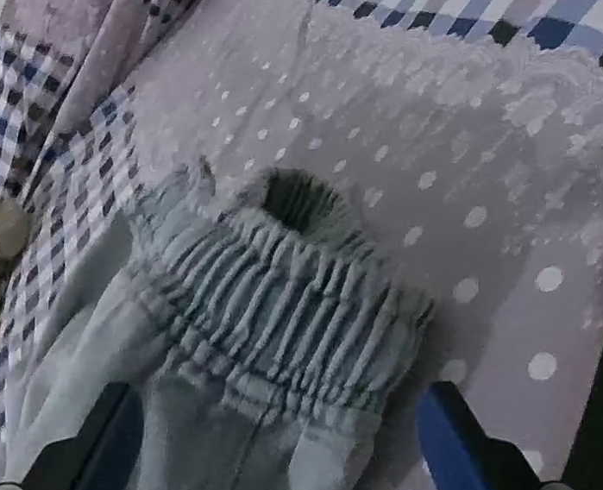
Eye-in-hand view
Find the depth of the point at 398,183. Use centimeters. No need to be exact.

About 26 centimeters from the camera.

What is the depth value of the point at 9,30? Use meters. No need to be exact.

Estimated at 0.75 meters.

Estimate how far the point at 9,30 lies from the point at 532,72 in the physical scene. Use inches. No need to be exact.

33 inches

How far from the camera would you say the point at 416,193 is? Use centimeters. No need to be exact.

It's 24 centimeters away.

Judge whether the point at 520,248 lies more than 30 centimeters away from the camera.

No

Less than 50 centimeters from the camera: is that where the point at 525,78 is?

Yes

